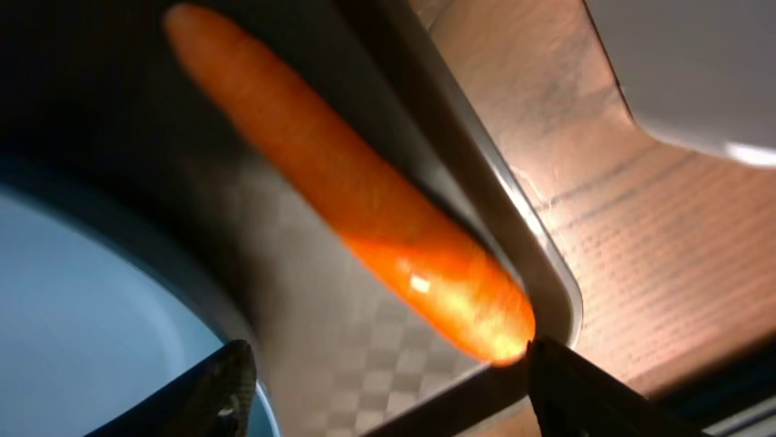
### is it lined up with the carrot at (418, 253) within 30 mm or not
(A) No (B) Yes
B

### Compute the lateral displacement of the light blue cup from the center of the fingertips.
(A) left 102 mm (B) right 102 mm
A

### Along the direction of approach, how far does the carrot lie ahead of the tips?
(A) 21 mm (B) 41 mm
A

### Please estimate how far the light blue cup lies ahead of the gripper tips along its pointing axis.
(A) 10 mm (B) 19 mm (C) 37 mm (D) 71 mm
C

